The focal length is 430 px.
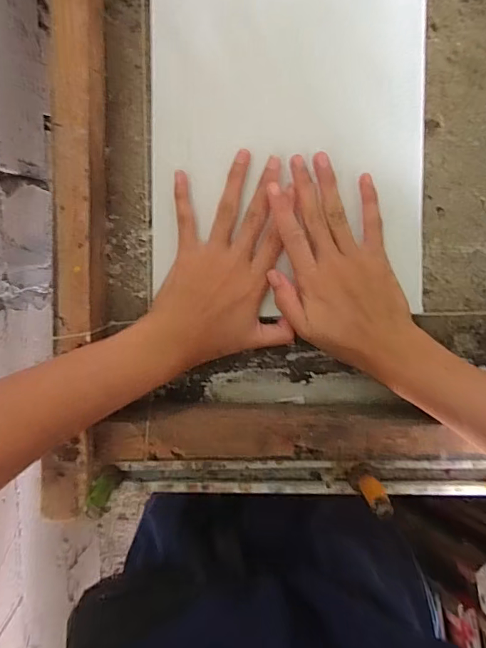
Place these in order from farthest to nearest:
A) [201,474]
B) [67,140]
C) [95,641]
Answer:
[95,641] > [201,474] > [67,140]

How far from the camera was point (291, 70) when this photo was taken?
0.312 meters

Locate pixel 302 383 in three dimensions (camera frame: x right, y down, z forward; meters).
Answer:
(0.048, 0.044, 0.371)

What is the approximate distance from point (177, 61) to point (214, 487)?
327 mm

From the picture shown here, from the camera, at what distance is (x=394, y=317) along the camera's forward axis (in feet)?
1.063

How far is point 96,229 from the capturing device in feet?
1.004

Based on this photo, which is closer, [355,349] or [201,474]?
[355,349]

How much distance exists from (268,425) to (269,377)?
5.4 centimetres

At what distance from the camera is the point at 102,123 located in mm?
299

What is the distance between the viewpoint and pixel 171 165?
12.68 inches

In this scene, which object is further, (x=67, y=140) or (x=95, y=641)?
(x=95, y=641)

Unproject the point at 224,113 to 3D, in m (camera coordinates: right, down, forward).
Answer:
(-0.015, -0.167, 0.317)

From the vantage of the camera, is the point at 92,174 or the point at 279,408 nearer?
the point at 92,174

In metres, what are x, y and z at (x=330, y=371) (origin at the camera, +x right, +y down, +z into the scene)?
(0.072, 0.035, 0.372)

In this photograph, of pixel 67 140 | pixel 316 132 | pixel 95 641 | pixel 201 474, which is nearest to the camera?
pixel 67 140

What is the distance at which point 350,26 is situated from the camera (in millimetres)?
306

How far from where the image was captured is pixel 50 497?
31.2 centimetres

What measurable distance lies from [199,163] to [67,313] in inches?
5.87

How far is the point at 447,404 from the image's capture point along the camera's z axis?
302 millimetres

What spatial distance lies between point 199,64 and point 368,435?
304 millimetres

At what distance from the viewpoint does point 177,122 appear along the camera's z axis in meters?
0.317

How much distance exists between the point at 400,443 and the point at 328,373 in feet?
0.241

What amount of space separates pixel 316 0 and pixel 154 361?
0.975 ft
